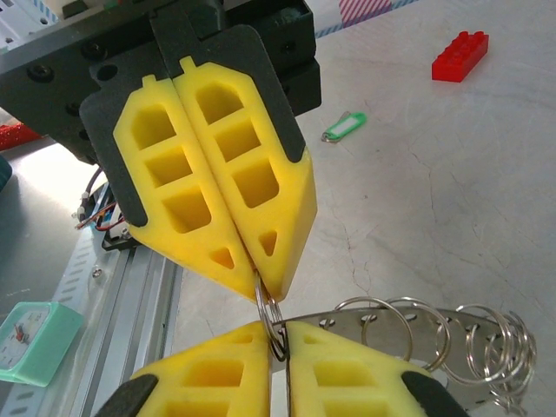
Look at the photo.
Input: If the teal clock were pushed sideways toward the image's middle, would it go right or left?
Output: right
Input: If the two vertical halves of the frame changed places, would the teal clock be found to the right of the centre line?
Output: yes
